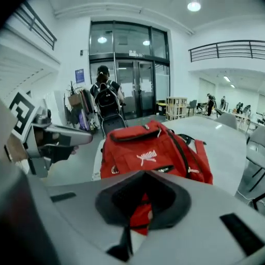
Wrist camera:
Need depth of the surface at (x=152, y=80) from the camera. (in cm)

Looks like 295.5 cm.

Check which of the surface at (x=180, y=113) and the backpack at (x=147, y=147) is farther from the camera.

The surface at (x=180, y=113) sits farther back.

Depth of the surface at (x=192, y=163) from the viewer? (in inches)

I'd say 8.7 in.

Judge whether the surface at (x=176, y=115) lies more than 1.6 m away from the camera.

yes

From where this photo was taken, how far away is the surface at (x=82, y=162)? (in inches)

Depth: 58.2 in.

